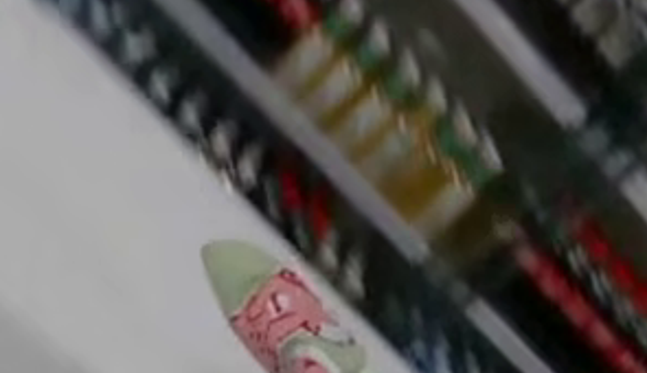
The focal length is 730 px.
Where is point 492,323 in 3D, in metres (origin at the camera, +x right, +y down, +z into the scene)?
(0.309, 0.255, 1.352)

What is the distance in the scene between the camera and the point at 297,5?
1.237 meters

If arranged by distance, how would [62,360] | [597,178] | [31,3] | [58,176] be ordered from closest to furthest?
[62,360] < [58,176] < [31,3] < [597,178]

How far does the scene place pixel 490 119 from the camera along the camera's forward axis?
62.23 inches

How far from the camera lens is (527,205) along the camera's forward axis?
48.52 inches

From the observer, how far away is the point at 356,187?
1.290 metres

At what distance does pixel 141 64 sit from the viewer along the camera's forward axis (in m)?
1.281

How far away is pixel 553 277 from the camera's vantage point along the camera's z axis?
1377 millimetres

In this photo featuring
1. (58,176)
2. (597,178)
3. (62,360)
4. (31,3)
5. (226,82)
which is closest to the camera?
(62,360)

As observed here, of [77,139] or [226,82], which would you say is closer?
[77,139]

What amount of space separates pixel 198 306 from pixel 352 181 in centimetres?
88.8

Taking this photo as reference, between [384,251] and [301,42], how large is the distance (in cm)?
44.5

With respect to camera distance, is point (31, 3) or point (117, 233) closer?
point (117, 233)

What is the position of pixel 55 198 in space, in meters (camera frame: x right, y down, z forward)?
(-0.143, 0.007, 0.377)

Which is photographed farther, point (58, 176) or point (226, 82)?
point (226, 82)

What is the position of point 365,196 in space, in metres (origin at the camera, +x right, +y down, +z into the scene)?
(0.071, 0.020, 1.294)

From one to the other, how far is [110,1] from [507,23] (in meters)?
0.725

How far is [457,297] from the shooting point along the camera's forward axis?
129.0cm

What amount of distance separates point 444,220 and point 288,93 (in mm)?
364

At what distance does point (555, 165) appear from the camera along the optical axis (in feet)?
4.095

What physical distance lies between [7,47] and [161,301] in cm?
18.8

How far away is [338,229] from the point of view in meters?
1.510

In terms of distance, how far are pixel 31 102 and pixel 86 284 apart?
132mm
